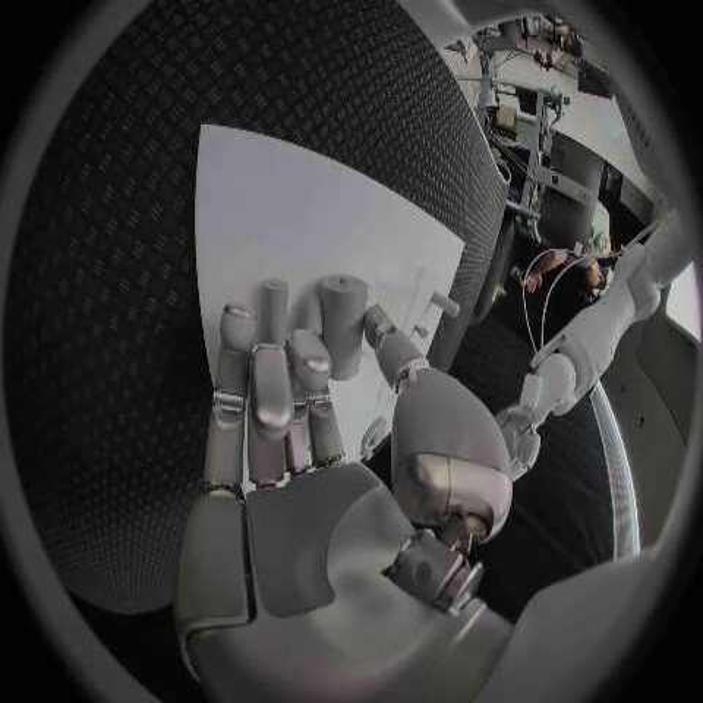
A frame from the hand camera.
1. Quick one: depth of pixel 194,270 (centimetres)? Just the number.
8.3
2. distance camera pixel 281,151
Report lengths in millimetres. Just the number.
80
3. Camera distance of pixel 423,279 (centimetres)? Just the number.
23.4
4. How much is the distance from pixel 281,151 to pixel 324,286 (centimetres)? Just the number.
7.1
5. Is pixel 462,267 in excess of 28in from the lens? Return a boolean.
false
